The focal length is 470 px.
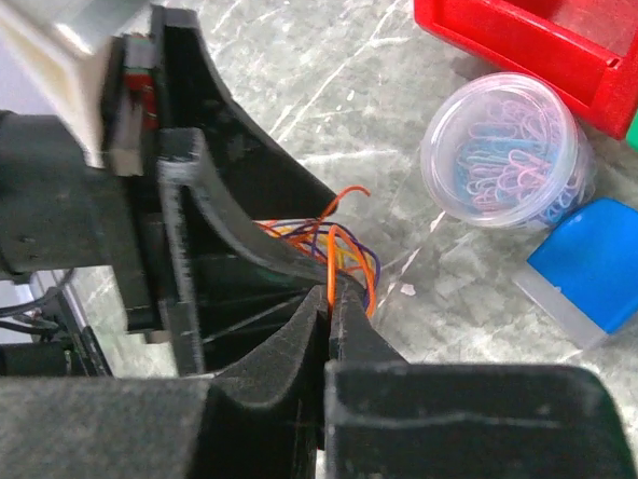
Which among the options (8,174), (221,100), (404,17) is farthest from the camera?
(404,17)

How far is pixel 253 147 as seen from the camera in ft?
0.727

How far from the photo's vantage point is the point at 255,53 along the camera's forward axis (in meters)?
0.364

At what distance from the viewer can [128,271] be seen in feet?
0.547

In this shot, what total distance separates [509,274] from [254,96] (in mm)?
234

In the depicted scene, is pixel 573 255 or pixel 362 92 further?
pixel 362 92

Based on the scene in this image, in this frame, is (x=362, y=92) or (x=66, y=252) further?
(x=362, y=92)

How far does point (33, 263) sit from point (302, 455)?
0.469ft

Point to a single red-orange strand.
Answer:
[331,268]

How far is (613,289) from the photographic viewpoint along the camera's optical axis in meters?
0.169

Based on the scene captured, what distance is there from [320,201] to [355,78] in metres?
0.095

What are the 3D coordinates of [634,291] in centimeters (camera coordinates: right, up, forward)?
(11.7, -1.9, 16.4)

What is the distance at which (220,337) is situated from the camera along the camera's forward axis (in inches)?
7.13

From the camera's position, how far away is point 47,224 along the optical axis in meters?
0.160

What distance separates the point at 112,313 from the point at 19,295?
22.5 centimetres

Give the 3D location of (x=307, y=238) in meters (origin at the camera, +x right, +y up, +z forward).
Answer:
(-0.006, 0.000, 0.266)

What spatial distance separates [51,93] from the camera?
12.2cm

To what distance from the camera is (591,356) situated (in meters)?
0.189
